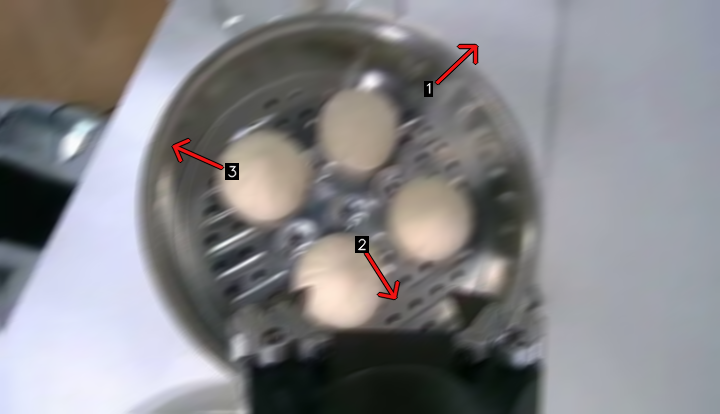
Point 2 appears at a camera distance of 0.329 metres.
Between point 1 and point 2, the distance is 0.469 metres.
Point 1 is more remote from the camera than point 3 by 0.328 metres.
